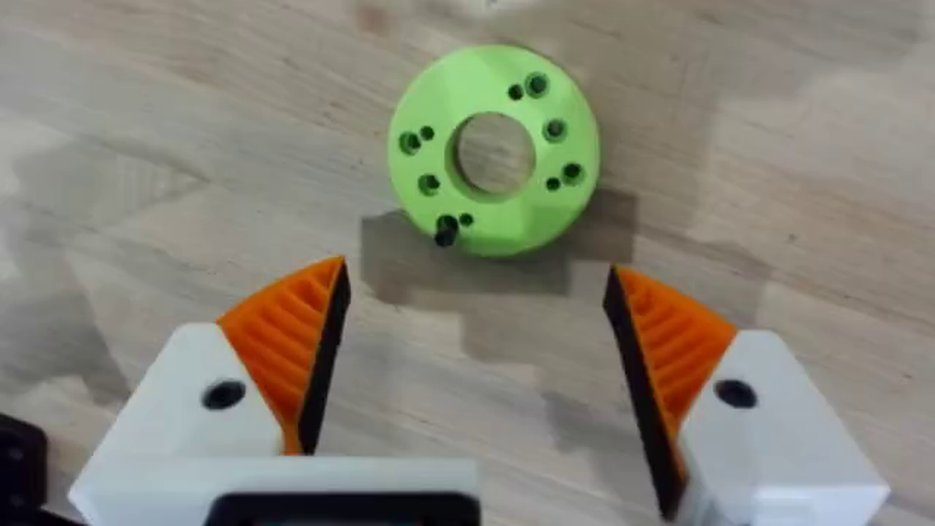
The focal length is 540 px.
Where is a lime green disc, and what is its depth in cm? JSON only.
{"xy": [491, 79], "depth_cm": 21.5}
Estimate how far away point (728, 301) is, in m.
0.250
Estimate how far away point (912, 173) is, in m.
0.223
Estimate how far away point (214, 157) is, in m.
0.260
